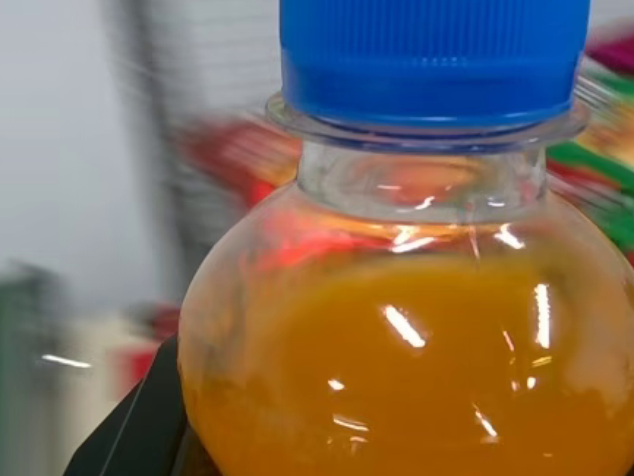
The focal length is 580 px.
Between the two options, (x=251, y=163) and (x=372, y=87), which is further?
(x=251, y=163)

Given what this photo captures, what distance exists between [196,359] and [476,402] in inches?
1.24

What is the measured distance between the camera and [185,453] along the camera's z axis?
2.47 inches

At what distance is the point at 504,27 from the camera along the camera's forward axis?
0.180ft

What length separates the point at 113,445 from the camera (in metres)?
0.065

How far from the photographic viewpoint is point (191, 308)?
0.068 metres

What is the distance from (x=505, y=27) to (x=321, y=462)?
1.85 inches

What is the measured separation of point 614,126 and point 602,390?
315 millimetres

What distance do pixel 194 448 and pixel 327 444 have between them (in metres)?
0.016

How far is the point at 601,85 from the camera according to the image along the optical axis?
382 millimetres

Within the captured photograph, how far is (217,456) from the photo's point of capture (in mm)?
65

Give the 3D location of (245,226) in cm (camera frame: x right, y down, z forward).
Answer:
(-0.9, -0.1, 7.1)

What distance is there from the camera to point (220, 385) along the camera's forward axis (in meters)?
0.063

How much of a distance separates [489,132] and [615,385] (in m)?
0.031

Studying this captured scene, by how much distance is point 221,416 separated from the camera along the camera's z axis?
0.063m

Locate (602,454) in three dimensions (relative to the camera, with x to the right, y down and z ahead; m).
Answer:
(0.031, 0.024, 0.061)

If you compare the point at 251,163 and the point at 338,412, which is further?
the point at 251,163

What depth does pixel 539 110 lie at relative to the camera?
58mm

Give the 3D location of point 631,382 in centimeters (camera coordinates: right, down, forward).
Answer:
(3.5, 1.6, 6.2)

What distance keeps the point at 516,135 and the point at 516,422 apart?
30mm
